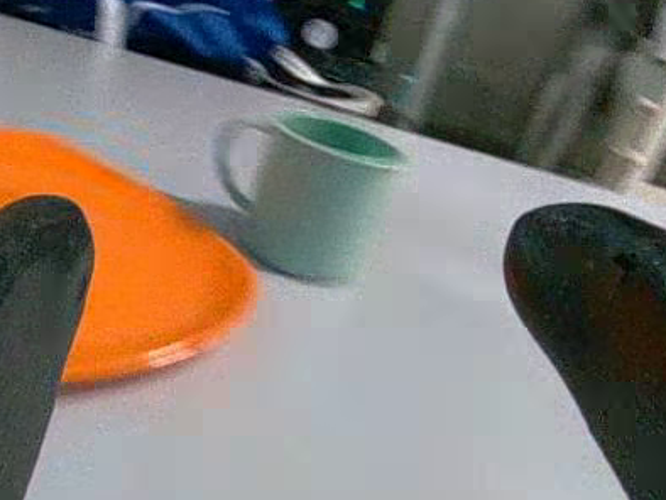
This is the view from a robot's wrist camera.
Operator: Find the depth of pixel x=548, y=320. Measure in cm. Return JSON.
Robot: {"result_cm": 9.9}
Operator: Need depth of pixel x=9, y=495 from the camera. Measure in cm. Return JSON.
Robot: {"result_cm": 7.4}
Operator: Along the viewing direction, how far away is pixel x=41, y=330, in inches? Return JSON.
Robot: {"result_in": 3.2}
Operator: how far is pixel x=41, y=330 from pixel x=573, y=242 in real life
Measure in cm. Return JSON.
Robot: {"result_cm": 6.8}
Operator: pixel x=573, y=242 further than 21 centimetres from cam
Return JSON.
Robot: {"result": false}
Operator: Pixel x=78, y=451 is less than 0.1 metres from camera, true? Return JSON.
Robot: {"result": false}
